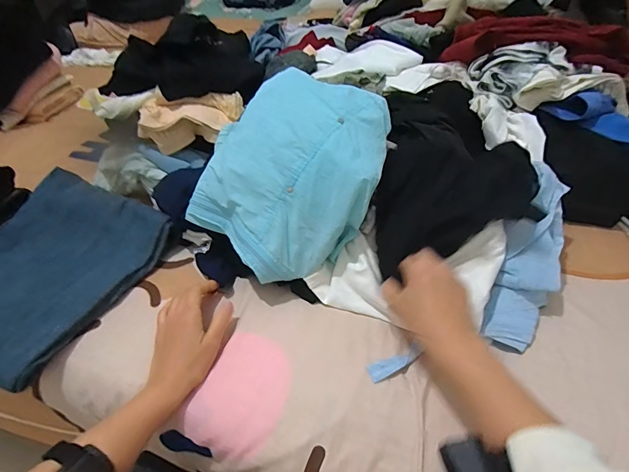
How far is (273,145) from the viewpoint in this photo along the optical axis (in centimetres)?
49.7

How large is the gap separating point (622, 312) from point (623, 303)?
0.068ft

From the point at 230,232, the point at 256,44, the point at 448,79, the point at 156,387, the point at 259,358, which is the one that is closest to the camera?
the point at 156,387

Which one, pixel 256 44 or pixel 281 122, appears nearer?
pixel 281 122

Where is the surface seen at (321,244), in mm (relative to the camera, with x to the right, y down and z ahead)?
(8, 11, 490)

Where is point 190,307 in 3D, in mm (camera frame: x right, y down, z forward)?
(-153, 88, 472)

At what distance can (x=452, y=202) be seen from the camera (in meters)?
0.46

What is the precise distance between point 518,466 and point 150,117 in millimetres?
686

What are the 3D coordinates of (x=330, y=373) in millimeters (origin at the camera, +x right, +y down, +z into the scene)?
(18, 158, 445)

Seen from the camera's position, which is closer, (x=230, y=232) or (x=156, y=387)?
(x=156, y=387)

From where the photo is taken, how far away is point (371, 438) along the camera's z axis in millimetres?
402

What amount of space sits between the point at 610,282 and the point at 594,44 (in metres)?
0.44

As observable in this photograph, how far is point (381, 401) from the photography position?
42.3 cm

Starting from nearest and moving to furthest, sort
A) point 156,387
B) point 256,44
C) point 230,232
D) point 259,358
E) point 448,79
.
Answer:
1. point 156,387
2. point 259,358
3. point 230,232
4. point 448,79
5. point 256,44

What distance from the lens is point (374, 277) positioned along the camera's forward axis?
0.49m

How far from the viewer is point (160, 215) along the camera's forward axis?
23.78 inches

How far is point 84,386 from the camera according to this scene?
0.48 m

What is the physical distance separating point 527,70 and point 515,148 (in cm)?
18.9

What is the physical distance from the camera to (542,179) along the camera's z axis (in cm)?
51.2

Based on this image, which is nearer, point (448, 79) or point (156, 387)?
point (156, 387)

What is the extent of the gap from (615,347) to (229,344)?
0.44 m

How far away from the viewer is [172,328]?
18.40 inches

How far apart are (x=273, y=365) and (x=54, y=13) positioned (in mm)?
1654
